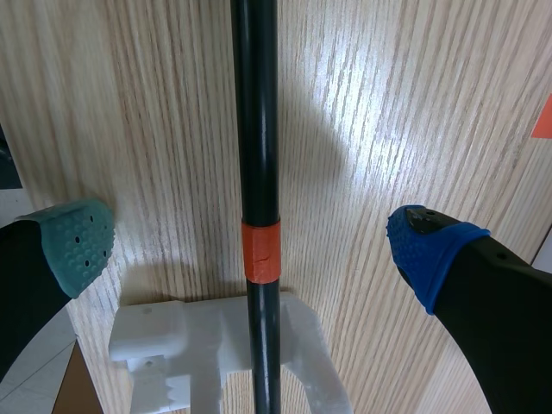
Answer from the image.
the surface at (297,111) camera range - 11.5 cm
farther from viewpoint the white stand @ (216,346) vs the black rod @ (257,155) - the white stand
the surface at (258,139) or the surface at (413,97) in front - the surface at (258,139)
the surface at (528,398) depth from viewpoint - 6.3 cm
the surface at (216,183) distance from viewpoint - 12.2 cm
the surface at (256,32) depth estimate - 7.3 cm
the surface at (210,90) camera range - 10.6 cm
